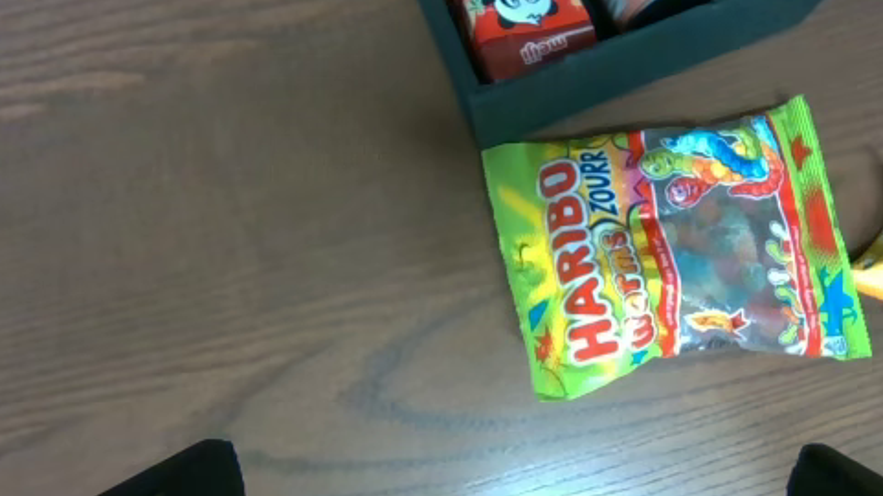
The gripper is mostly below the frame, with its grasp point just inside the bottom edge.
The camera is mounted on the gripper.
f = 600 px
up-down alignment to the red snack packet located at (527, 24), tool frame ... 4.9 cm up
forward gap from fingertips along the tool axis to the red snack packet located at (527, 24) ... 24.1 cm
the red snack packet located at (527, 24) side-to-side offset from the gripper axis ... 0.9 cm right
